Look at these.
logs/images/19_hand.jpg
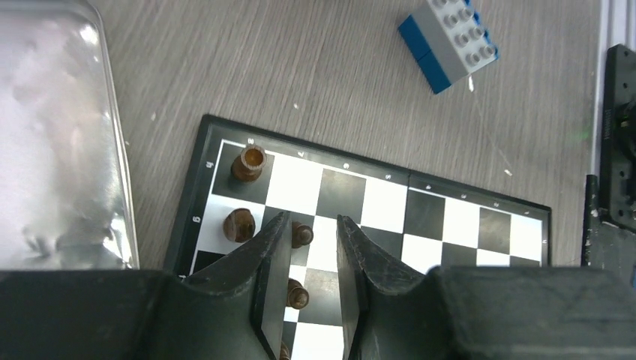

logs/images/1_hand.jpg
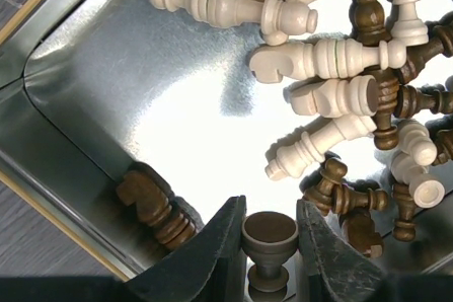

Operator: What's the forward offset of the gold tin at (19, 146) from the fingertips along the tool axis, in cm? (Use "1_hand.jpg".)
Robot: About 3 centimetres along the axis.
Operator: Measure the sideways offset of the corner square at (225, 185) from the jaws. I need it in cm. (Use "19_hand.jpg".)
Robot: Approximately 5 centimetres to the left.
